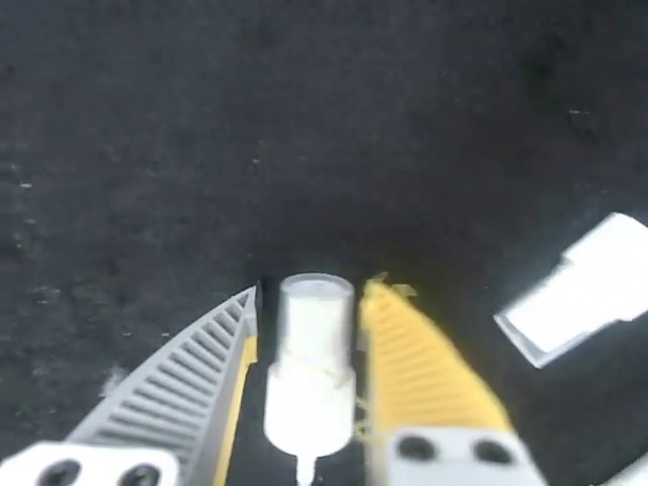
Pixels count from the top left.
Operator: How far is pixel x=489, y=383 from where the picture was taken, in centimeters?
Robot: 14 centimeters
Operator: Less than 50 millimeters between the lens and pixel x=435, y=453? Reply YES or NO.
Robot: NO
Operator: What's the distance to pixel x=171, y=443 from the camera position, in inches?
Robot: 3 inches
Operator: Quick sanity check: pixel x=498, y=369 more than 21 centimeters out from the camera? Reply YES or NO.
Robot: NO
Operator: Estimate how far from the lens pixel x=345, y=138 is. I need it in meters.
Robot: 0.12 meters
